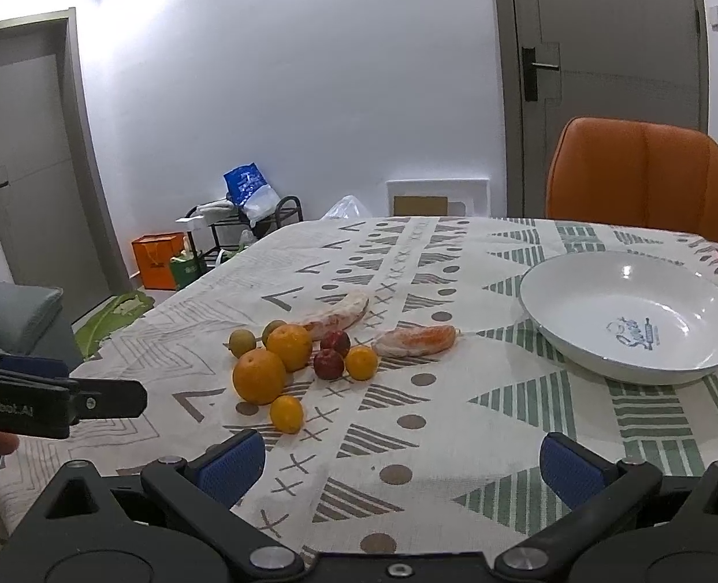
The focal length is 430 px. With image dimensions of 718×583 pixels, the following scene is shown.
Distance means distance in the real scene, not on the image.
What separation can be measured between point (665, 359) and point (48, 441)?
51.8 centimetres

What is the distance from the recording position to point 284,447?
0.27 meters

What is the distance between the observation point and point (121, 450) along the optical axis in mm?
275

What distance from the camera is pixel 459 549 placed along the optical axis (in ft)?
0.59

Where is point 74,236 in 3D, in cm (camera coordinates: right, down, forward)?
(-182.0, -39.0, 230.3)

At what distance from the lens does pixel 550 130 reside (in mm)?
1543

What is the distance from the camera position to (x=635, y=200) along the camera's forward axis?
740 mm

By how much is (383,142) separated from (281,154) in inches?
20.56

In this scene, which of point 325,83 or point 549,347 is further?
point 325,83

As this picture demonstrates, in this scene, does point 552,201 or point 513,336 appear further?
point 552,201

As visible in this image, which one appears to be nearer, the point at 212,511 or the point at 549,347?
the point at 212,511

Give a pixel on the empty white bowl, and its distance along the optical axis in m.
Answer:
[633, 319], 0.329 m

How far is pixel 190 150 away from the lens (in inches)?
86.45

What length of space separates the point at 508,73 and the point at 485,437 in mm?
1674

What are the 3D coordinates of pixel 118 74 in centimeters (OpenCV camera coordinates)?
(-150.8, -136.9, 212.5)

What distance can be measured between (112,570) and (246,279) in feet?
1.66

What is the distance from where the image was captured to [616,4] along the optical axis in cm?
119.4

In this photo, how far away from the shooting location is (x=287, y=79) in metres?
1.85
